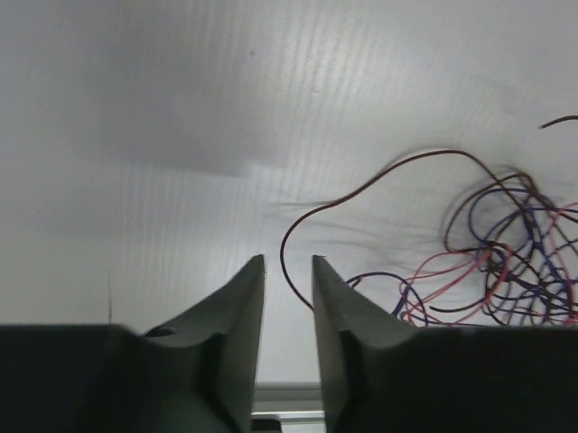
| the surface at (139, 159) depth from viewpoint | 17 centimetres |
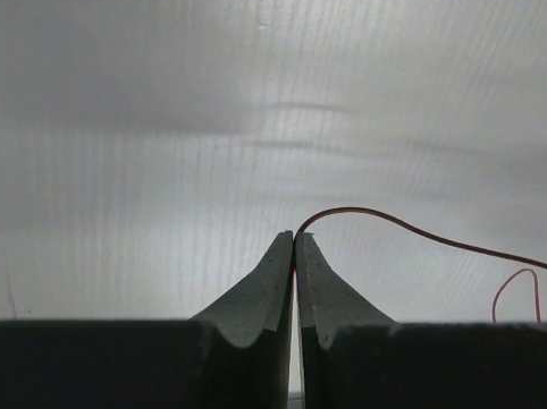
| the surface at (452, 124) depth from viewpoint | 20 centimetres |
